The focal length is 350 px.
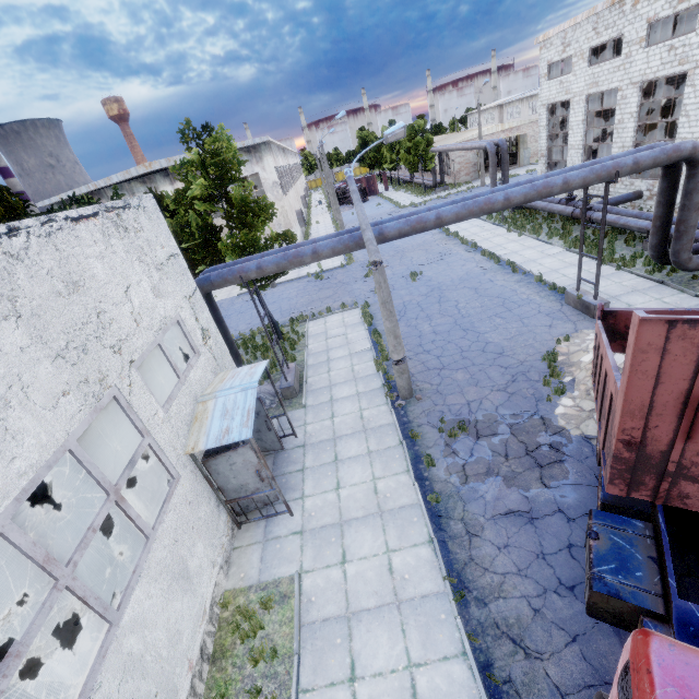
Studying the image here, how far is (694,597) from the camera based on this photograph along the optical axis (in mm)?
5828

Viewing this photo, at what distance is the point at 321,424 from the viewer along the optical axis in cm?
1198

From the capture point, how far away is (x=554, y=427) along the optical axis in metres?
9.39

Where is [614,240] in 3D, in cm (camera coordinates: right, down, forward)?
(1394, -572, 1839)

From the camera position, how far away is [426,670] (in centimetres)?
589

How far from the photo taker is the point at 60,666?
7.28 meters

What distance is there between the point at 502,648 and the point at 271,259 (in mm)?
10892

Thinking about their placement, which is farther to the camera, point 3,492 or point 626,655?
point 3,492

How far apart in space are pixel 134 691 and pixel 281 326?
1563 centimetres

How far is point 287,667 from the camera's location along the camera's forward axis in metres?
6.39

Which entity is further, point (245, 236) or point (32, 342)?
point (245, 236)

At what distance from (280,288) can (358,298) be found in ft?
27.4

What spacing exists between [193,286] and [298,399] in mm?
5613

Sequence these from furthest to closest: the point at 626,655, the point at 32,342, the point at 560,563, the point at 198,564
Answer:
the point at 198,564 > the point at 560,563 > the point at 32,342 > the point at 626,655

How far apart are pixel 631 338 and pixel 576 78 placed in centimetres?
3075

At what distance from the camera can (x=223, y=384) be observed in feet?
30.8

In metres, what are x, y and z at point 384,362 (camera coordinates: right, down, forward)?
(1.46, 0.52, 14.35)

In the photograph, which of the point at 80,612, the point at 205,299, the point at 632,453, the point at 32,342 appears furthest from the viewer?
the point at 205,299

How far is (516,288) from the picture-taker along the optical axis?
1705cm

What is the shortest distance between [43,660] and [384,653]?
740 centimetres

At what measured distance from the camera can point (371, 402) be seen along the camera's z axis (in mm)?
12328

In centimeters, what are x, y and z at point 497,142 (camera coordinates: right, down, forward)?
(1260, -1762, 2975)

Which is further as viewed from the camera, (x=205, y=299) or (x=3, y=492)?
(x=205, y=299)
